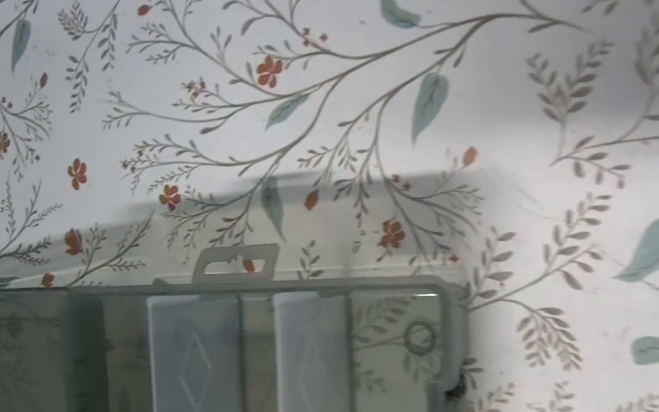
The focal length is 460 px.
Please tell me the depth of the spot at (64, 20) as seen from the camera. I need it in inches. -> approximately 13.6 inches
Is the spot at (118, 55) further away from the camera than the spot at (557, 317)? Answer yes or no. -> yes
Find the depth of the spot at (44, 304). I need it in inches. -> approximately 13.3 inches
How far does the spot at (584, 7) lie from the point of view of this shot? I need it in inches. -> approximately 7.4 inches
Are the camera and the spot at (310, 400) separated by more than 4 inches? Answer yes or no. -> yes
Let me check the distance from the spot at (44, 304) to the spot at (64, 20). I need it in inches. -> approximately 6.6 inches
how far away is the spot at (557, 317) from the spot at (365, 71)
I need it in inches. -> approximately 5.7 inches
Need depth of the spot at (365, 71) from the camera. I need it in inches. -> approximately 9.4 inches
